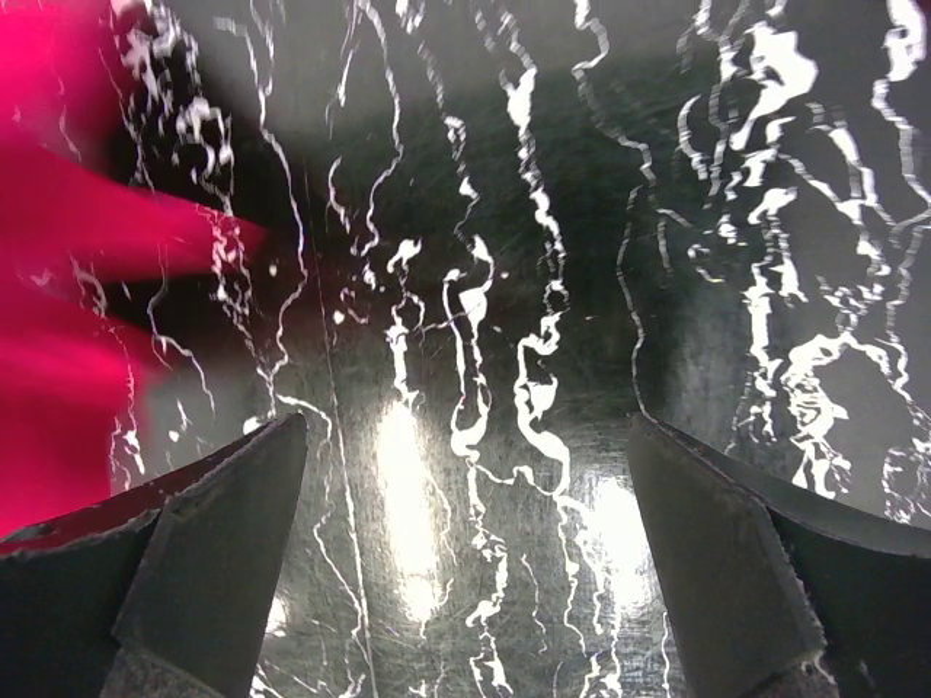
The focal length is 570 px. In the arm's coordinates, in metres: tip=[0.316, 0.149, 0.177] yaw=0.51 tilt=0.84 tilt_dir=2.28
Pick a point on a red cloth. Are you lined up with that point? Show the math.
Red cloth: at (69, 364)
Where the gripper would land if it went straight down: (536, 375)
Gap right in the image ≈ -0.301 m
Gap up in the image ≈ 0.005 m
Image right, in the arm's axes = (cos(yaw), sin(yaw)) = (cos(0.51), sin(0.51)) = (0.873, 0.488)
Image up, in the arm's axes = (-sin(yaw), cos(yaw)) = (-0.488, 0.873)
Move = gap right * image right + gap up * image up = -0.301 * (0.873, 0.488) + 0.005 * (-0.488, 0.873) = (-0.265, -0.143) m
Goal = tip + move = (0.316, 0.149) + (-0.265, -0.143) = (0.051, 0.006) m
Length of the move = sqrt((-0.265)^2 + (-0.143)^2) = 0.301 m
Lined up (within 0.02 m)? 0.301 >= 0.02, so no
